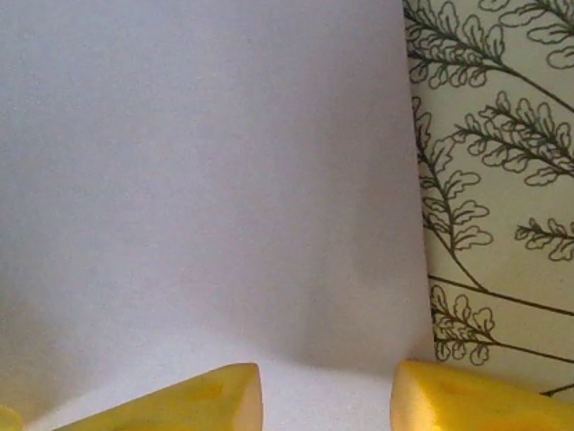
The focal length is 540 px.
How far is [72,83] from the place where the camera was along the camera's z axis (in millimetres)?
111

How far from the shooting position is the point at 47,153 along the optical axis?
123mm

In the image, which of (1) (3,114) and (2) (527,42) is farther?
(1) (3,114)

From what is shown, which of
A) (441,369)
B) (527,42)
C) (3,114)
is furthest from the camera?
(3,114)

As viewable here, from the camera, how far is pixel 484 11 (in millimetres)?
66

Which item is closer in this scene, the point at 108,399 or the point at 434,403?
the point at 434,403

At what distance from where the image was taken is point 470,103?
7.1 centimetres

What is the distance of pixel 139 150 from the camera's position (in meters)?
0.11

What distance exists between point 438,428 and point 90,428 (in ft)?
0.15

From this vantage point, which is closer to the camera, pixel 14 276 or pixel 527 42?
pixel 527 42

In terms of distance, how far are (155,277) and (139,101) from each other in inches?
1.44

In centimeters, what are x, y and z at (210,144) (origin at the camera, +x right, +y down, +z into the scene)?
(-1.3, -1.3, 9.6)

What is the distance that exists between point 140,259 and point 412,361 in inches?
2.35

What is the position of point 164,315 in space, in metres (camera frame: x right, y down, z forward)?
(-0.026, 0.021, 0.117)

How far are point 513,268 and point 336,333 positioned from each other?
3.3 centimetres

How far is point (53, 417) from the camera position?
0.476 feet

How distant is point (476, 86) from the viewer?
0.229 ft

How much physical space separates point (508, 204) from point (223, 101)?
48 millimetres

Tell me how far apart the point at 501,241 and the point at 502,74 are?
0.077 ft

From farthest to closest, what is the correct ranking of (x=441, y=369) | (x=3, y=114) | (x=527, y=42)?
1. (x=3, y=114)
2. (x=441, y=369)
3. (x=527, y=42)

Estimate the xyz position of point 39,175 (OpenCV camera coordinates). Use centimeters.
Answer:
(-5.7, -0.9, 12.8)

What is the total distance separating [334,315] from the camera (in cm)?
9.3

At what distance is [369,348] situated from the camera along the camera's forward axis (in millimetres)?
92
